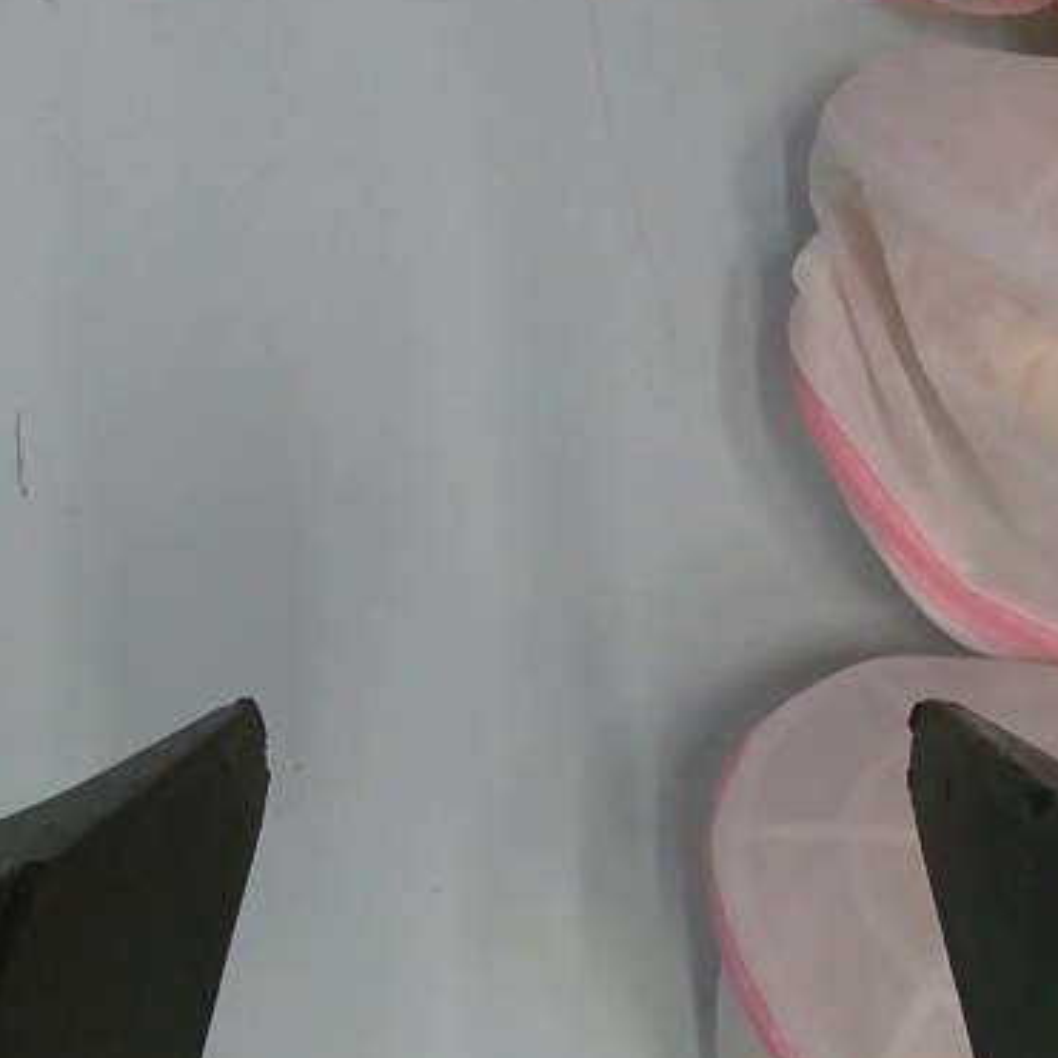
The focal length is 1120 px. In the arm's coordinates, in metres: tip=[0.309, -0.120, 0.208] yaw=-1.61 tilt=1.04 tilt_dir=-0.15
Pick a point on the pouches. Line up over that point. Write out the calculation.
Pouches: pixel (836, 868)
Where the gripper would land: (479, 754)
Offset right in the image ≈ 0.087 m
Offset up in the image ≈ -0.031 m
Image right, in the arm's axes = (cos(yaw), sin(yaw)) = (cos(-1.61), sin(-1.61)) = (-0.039, -0.999)
Image up, in the arm's axes = (-sin(yaw), cos(yaw)) = (0.999, -0.039)
Move = offset right * image right + offset up * image up = 0.087 * (-0.039, -0.999) + (-0.031) * (0.999, -0.039) = (-0.034, -0.086) m
New position = tip + move = (0.309, -0.120) + (-0.034, -0.086) = (0.275, -0.206) m
Distance to move = sqrt((-0.034)^2 + (-0.086)^2) = 0.092 m
Lined up before the move (within 0.02 m)? 0.092 >= 0.02, so no
